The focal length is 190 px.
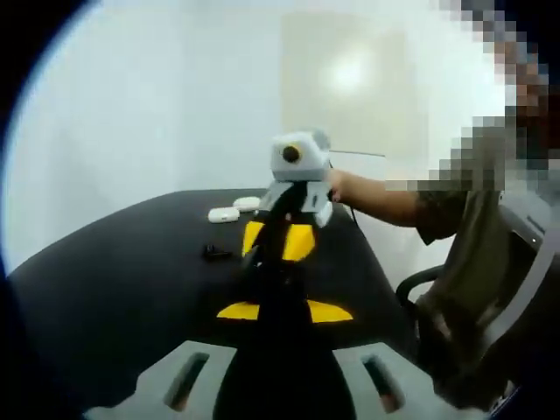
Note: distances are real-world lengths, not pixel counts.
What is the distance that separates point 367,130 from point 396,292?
576mm

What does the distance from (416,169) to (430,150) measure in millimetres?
123

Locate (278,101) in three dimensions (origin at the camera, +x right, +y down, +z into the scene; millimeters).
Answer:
(-30, -441, 626)

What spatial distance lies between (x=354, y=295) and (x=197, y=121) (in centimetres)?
85.2

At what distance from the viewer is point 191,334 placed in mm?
98

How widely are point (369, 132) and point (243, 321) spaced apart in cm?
73.7

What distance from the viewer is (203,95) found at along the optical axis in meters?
0.638

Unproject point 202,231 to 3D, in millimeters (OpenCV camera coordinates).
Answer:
(-138, 27, 283)

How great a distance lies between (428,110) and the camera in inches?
20.77

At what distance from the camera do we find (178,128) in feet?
2.263

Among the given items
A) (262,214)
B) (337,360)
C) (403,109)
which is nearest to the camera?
(337,360)

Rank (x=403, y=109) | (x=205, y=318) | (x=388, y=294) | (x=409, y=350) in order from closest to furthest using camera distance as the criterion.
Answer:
(x=409, y=350) < (x=205, y=318) < (x=388, y=294) < (x=403, y=109)

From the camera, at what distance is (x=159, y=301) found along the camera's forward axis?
0.404ft

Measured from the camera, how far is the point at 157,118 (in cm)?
56.2

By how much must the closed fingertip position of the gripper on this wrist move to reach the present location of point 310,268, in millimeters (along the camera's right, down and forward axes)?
(28, 5, 65)

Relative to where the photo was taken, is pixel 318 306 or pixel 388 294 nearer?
pixel 318 306

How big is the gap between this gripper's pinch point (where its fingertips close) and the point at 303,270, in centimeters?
6.5

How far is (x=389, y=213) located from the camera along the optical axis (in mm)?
309

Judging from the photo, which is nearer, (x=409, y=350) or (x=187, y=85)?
(x=409, y=350)

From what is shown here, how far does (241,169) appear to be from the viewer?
72.4 centimetres

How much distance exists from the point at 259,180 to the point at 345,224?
1.588 ft

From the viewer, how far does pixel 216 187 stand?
2.486 feet

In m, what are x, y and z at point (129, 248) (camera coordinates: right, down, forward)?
(-0.246, 0.051, 0.209)

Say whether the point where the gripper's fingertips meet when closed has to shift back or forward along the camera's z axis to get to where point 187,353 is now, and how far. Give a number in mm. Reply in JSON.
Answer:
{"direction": "back", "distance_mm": 72}

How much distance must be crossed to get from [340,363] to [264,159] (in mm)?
715

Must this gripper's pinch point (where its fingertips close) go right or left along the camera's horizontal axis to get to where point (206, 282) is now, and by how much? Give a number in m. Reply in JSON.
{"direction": "left", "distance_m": 0.075}

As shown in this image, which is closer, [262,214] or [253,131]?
[262,214]
